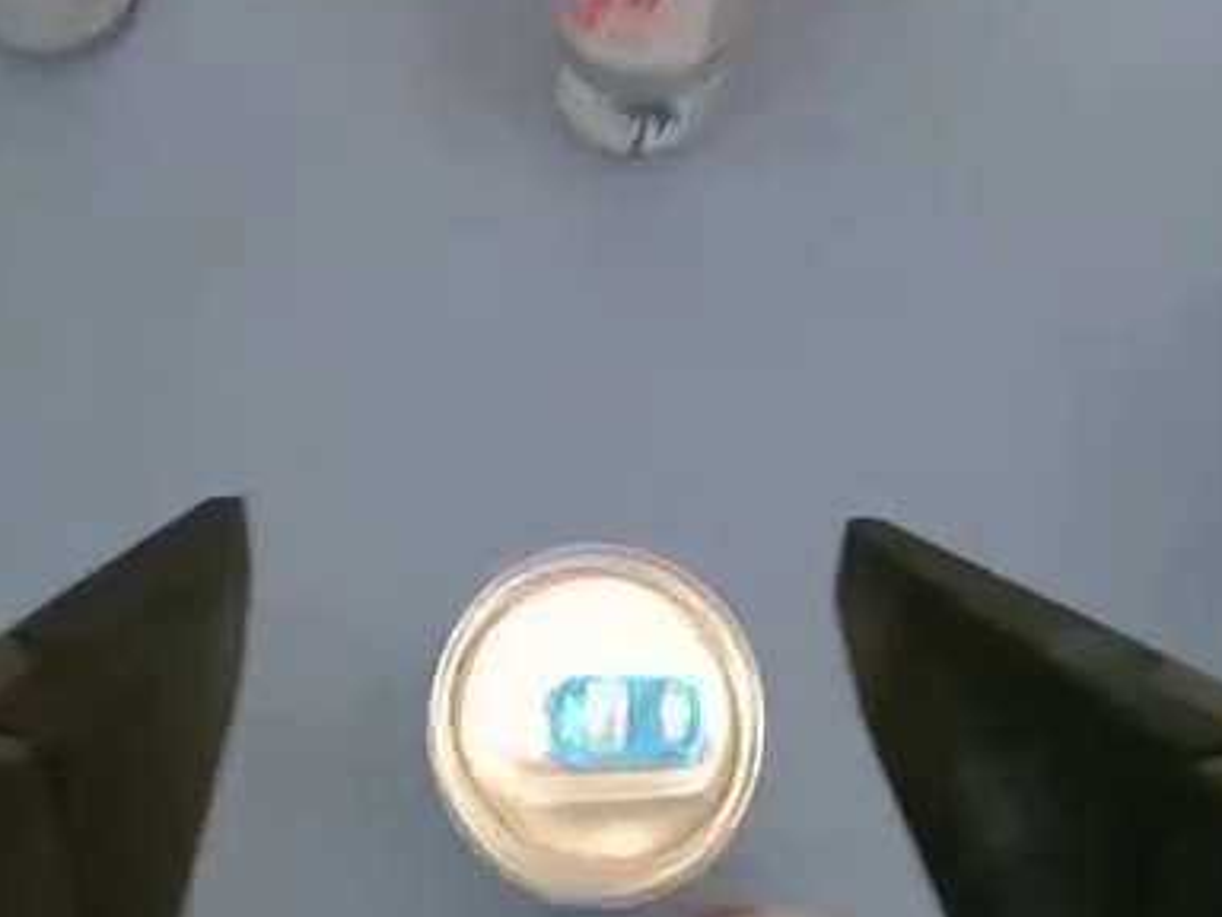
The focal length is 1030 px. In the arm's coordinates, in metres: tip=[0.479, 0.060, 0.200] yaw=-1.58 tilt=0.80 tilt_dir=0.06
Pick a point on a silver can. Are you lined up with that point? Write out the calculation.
Silver can: at (593, 705)
Going straight down, the gripper lands at: (556, 666)
Gap right in the image ≈ 0.005 m
Gap up in the image ≈ -0.007 m
Image right, in the arm's axes = (cos(yaw), sin(yaw)) = (cos(-1.58), sin(-1.58)) = (-0.009, -1.000)
Image up, in the arm's axes = (-sin(yaw), cos(yaw)) = (1.000, -0.009)
Move = gap right * image right + gap up * image up = 0.005 * (-0.009, -1.000) + (-0.007) * (1.000, -0.009) = (-0.007, -0.005) m
Goal = tip + move = (0.479, 0.060) + (-0.007, -0.005) = (0.472, 0.055) m
Distance to move = sqrt((-0.007)^2 + (-0.005)^2) = 0.009 m
Lined up (within 0.02 m)? 0.009 < 0.02, so yes
